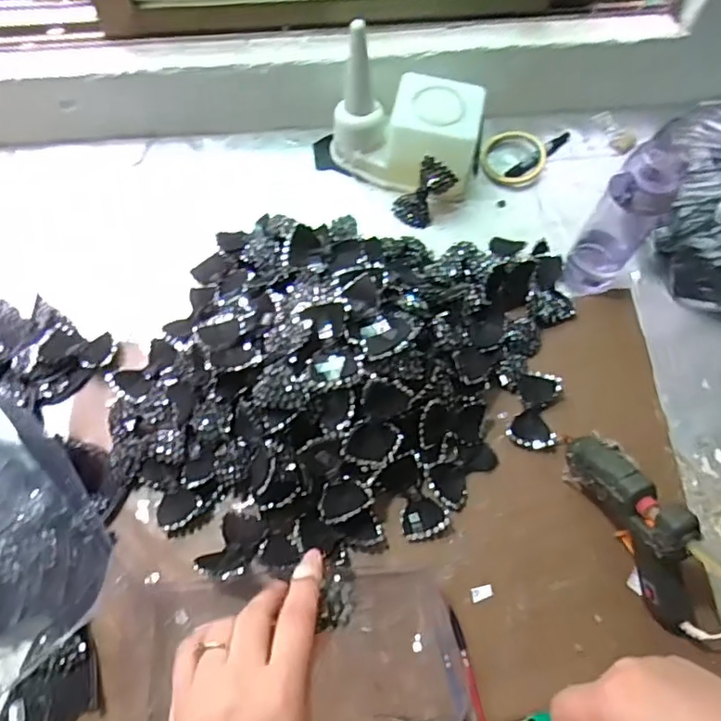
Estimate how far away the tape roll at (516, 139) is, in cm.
87.9
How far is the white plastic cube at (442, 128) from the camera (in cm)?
81.2
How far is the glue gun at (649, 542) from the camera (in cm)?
60.3
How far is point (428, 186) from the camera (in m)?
0.80
